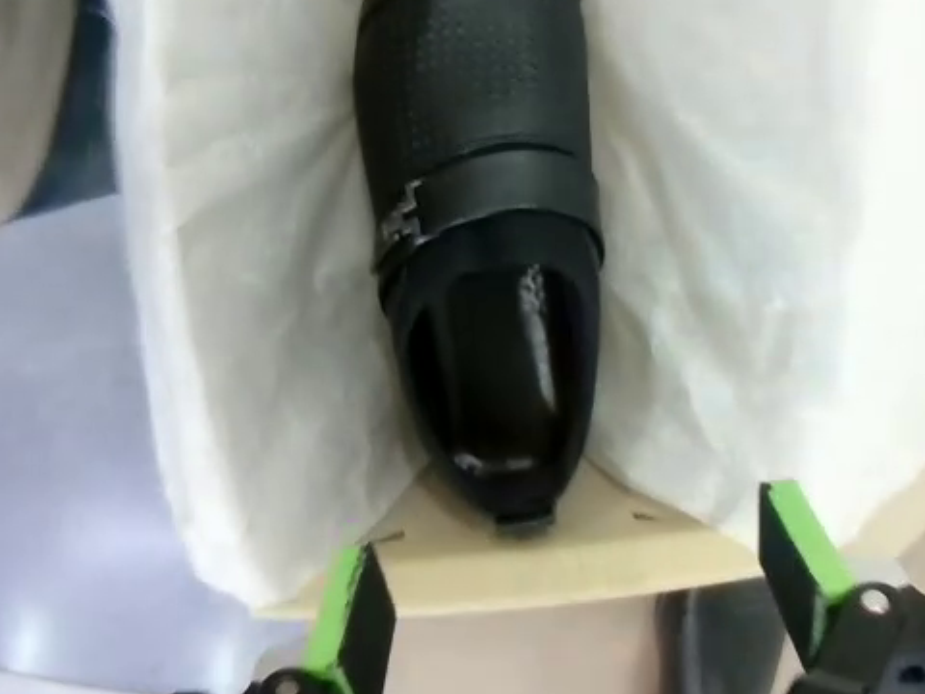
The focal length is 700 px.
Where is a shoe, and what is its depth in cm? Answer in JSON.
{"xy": [471, 74], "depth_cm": 22.5}
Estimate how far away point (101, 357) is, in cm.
123.1
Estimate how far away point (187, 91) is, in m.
0.174
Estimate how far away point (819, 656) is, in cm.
8.1
